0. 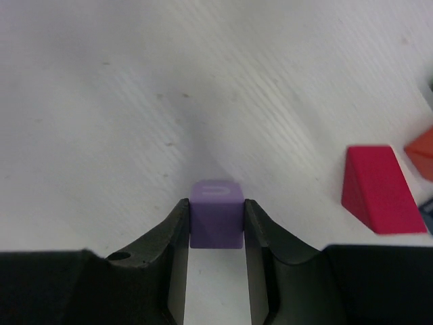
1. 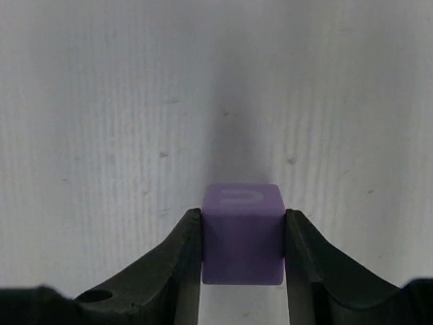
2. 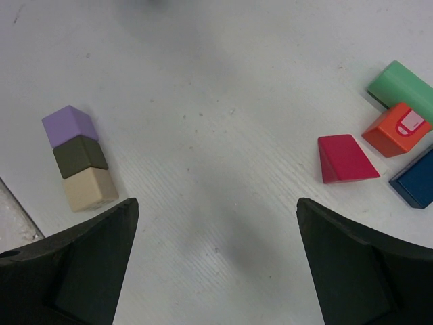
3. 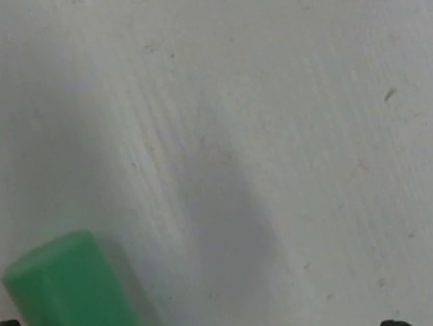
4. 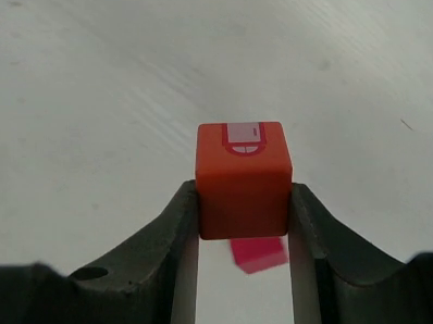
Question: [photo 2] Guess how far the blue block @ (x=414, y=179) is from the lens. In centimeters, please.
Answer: 20.7 cm

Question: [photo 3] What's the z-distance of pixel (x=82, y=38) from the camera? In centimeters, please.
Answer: 18.9 cm

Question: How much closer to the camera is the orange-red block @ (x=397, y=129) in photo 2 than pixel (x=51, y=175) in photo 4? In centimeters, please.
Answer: 6.1 cm

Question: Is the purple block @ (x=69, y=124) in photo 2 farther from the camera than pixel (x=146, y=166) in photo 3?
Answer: Yes

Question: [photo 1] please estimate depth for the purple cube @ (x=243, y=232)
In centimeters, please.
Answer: 13.6 cm

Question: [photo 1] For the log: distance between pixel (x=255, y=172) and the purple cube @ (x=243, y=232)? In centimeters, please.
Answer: 4.7 cm

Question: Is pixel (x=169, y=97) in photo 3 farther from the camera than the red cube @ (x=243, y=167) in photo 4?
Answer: Yes

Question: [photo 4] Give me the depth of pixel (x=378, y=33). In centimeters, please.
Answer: 22.6 cm

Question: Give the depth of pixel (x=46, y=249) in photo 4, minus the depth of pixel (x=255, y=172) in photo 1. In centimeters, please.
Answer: 9.9 cm

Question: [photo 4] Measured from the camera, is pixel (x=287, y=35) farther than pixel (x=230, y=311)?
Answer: No

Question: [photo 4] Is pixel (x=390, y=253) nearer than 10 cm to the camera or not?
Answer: No

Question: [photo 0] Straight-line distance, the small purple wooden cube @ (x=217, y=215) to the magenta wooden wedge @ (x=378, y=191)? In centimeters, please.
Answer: 9.5 cm

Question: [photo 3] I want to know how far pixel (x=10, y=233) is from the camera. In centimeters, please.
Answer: 18.6 cm

